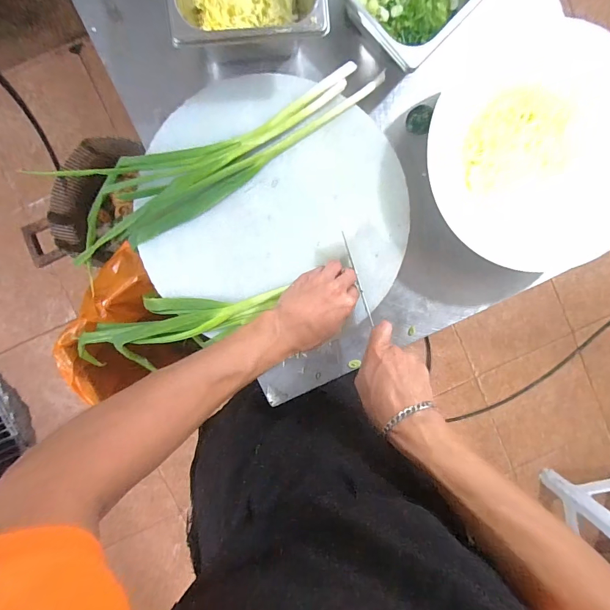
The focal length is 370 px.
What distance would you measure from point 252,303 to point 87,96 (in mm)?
1297

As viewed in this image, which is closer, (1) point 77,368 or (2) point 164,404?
(2) point 164,404

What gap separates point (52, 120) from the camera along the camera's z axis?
50.59 inches

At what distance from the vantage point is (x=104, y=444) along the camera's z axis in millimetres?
272

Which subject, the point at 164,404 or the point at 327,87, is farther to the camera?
the point at 327,87

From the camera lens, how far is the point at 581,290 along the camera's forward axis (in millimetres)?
1397

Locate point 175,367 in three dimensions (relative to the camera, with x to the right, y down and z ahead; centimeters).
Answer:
(-11.8, 5.6, 33.9)

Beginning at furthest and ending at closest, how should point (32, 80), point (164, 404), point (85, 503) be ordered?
point (32, 80), point (164, 404), point (85, 503)

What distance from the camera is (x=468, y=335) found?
1406 mm

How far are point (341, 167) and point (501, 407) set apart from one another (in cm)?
129.4

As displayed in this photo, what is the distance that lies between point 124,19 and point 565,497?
1.812 m

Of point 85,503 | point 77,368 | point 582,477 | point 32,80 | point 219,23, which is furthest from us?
point 582,477

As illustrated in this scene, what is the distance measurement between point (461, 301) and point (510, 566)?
1.095 ft

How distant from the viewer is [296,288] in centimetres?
43.3

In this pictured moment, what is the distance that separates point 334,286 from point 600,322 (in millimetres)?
1439

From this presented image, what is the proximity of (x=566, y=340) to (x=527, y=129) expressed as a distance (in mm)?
1180

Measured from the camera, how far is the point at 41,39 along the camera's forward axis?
1247 millimetres

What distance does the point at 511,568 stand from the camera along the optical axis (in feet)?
1.004

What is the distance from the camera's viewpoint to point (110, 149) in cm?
93.3

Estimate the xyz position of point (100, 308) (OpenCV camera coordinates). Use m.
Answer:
(-0.425, 0.007, 0.776)

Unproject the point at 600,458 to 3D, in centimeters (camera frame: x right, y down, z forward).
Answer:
(115.2, 59.7, 145.6)

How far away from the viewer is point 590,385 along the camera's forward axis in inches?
56.26

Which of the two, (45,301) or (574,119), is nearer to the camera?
(574,119)
